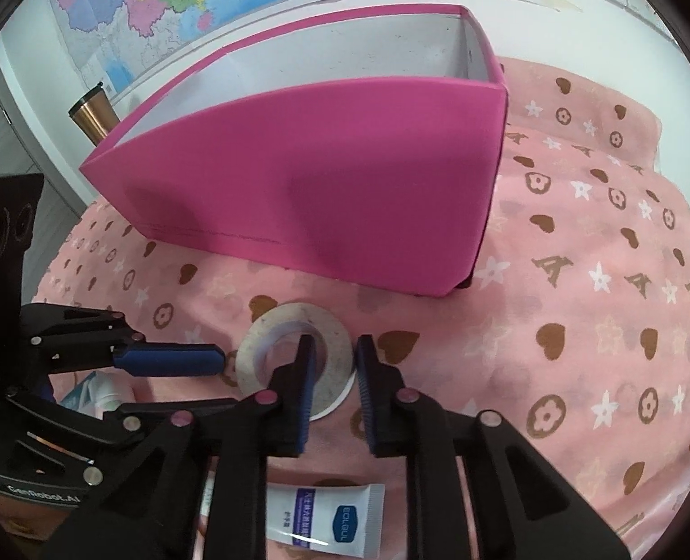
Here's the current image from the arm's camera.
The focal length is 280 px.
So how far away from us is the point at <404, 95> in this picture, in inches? Estimated at 2.0 inches.
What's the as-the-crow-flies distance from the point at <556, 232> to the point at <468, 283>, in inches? Straight line: 3.0 inches.
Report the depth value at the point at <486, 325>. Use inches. 4.5 inches or so.
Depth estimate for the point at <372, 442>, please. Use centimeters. The point at <372, 442> sits about 6.9 centimeters away.
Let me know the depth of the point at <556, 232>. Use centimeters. It's about 13.0 centimeters away.
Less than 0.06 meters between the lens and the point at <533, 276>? no
